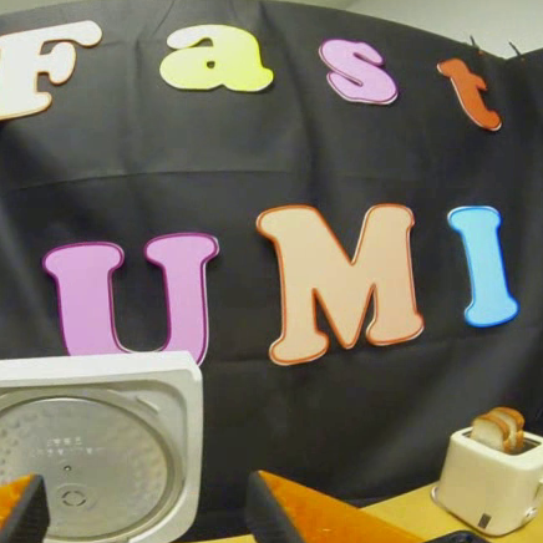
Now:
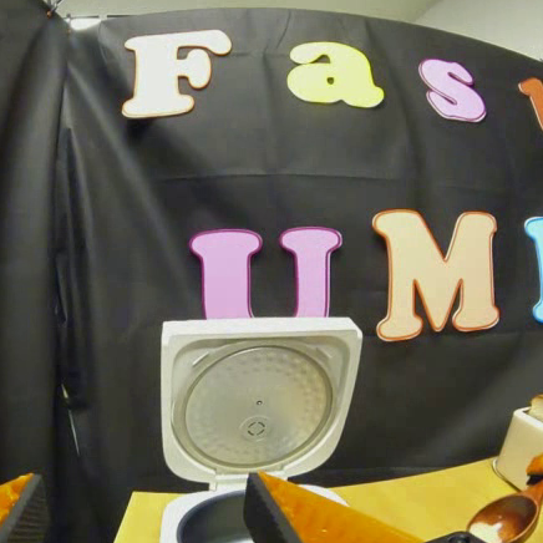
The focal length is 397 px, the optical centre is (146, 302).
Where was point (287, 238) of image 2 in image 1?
[153, 248]
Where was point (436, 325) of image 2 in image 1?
[346, 341]
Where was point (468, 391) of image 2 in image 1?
[393, 412]
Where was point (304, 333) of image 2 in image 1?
[113, 377]
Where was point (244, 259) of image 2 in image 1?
[105, 276]
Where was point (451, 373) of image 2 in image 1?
[370, 393]
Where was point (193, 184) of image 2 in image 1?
[47, 192]
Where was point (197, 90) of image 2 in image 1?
[57, 86]
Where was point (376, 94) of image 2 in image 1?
[265, 76]
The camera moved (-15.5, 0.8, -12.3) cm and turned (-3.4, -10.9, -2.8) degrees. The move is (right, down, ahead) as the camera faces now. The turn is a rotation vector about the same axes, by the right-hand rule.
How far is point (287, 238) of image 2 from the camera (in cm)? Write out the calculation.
In image 1: (153, 248)
Lens distortion: too large to triangulate
Depth ≈ 79.9 cm
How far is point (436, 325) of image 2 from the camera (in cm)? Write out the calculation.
In image 1: (346, 341)
Lens distortion: too large to triangulate
Depth ≈ 69.8 cm
